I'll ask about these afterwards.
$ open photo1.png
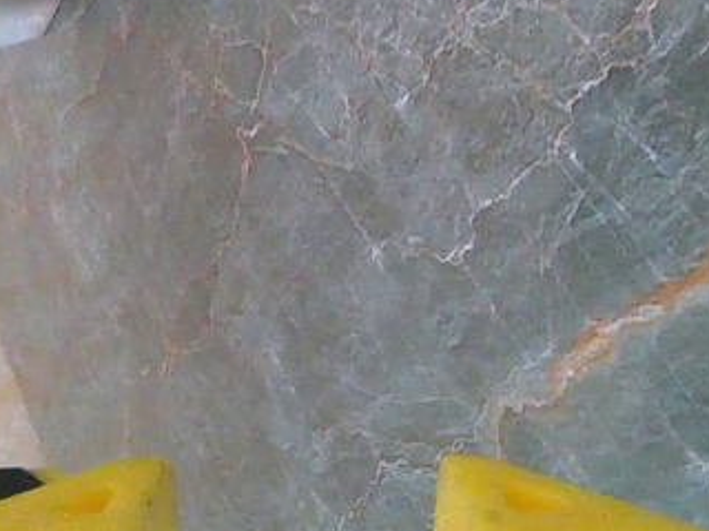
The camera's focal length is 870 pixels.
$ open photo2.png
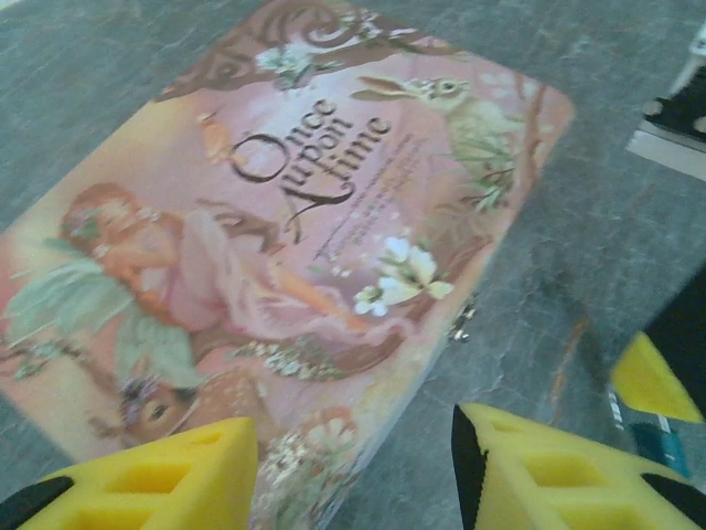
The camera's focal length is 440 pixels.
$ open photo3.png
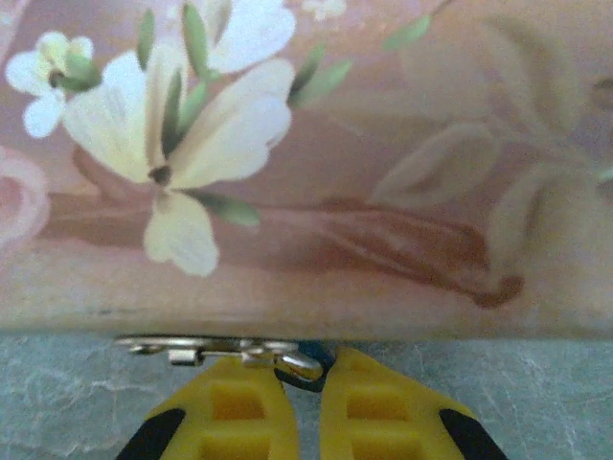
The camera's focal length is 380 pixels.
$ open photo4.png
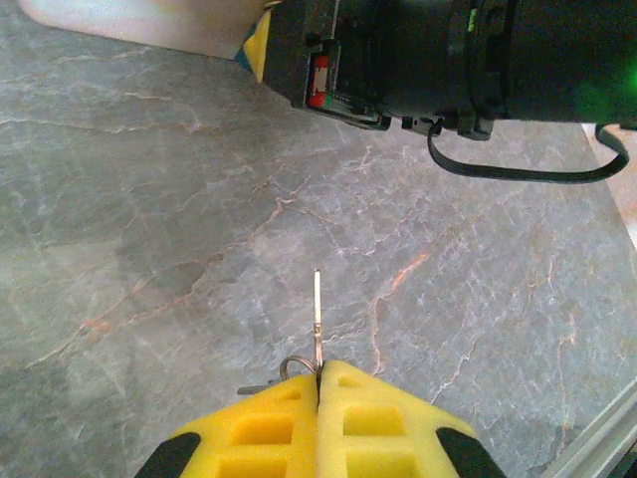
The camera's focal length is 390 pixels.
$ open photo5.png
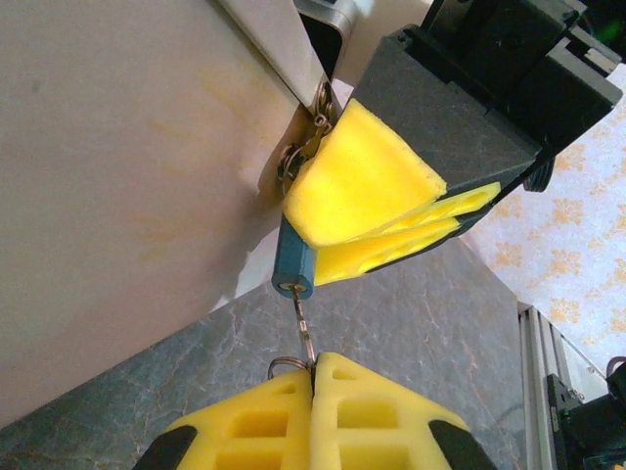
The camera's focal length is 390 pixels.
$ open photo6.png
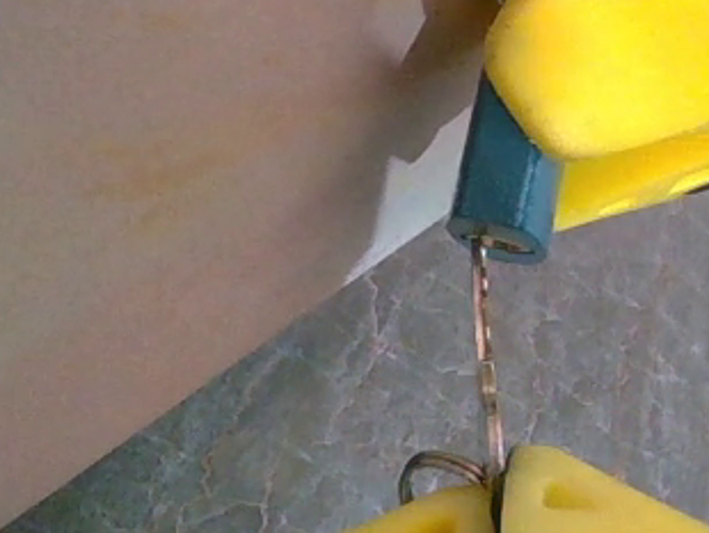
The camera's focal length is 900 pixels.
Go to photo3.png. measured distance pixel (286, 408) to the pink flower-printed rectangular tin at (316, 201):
37 millimetres.
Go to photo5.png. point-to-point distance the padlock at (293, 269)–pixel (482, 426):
356 millimetres.
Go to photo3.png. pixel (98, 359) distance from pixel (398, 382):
110 millimetres.
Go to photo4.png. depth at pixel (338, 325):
245 millimetres.
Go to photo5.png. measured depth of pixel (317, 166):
97 millimetres.
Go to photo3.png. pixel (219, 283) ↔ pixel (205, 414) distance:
26 millimetres.
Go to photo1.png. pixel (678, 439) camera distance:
145 millimetres.
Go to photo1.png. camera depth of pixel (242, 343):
270 millimetres.
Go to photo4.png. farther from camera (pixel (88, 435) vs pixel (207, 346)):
Pixel (207, 346).
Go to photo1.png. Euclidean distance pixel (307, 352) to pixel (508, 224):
95 millimetres.
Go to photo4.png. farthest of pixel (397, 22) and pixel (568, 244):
Pixel (568, 244).
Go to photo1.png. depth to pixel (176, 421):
349 millimetres.
